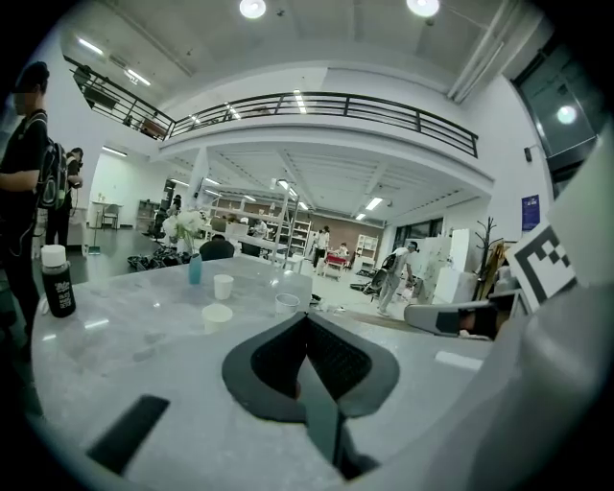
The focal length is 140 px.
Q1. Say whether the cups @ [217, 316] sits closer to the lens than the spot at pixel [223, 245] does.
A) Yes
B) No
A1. A) Yes

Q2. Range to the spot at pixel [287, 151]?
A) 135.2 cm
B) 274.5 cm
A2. B) 274.5 cm

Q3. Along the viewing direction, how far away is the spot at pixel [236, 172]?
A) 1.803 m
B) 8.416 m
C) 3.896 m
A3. C) 3.896 m

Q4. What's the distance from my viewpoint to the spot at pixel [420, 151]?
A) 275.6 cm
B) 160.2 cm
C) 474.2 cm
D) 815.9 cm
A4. B) 160.2 cm

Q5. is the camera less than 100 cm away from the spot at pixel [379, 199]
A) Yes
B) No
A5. B) No

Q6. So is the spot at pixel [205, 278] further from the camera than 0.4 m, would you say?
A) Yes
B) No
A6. A) Yes

